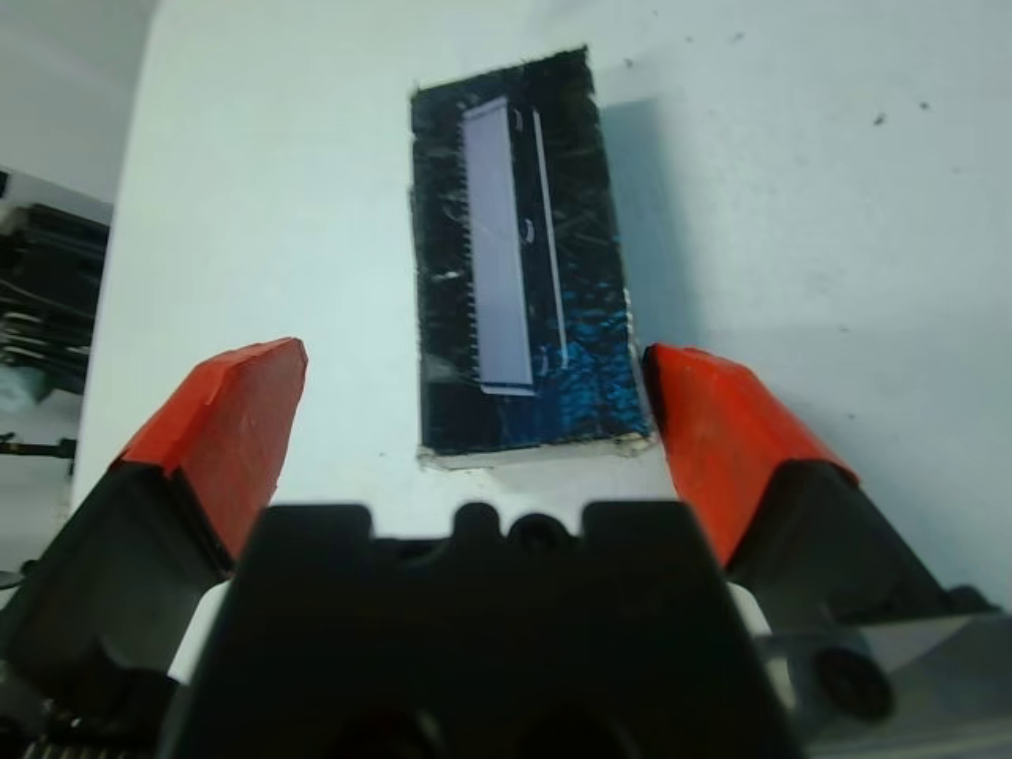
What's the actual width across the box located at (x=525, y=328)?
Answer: 6 centimetres
